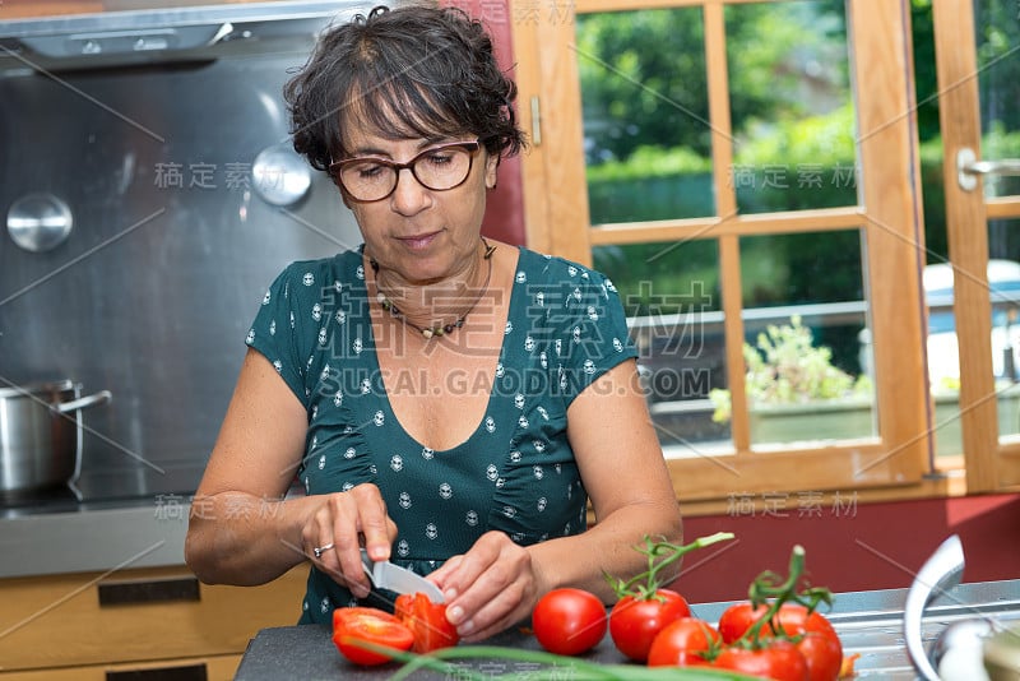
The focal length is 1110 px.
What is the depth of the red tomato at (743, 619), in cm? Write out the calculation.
Opposite edges: (725, 642), (764, 605)
Physical size ≈ 4.0 cm
Size in the image = √((764 − 725)² + (642 − 605)²) = 54 px
Depth = focal length × physical size / size in the image = 1110 × 4.0 / 54 = 82.2 cm
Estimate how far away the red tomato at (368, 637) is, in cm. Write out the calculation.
Opposite edges: (332, 637), (413, 637)
Physical size ≈ 6.3 cm
Size in the image = 413 − 332 = 81 px
Depth = focal length × physical size / size in the image = 1110 × 6.3 / 81 = 86.3 cm
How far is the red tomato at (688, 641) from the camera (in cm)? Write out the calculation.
Opposite edges: (650, 645), (721, 645)
Physical size ≈ 4.8 cm
Size in the image = 721 − 650 = 71 px
Depth = focal length × physical size / size in the image = 1110 × 4.8 / 71 = 75.0 cm
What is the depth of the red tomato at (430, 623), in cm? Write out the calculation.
Opposite edges: (411, 594), (436, 651)
Physical size ≈ 5.0 cm
Size in the image = √((436 − 411)² + (651 − 594)²) = 62 px
Depth = focal length × physical size / size in the image = 1110 × 5.0 / 62 = 89.5 cm
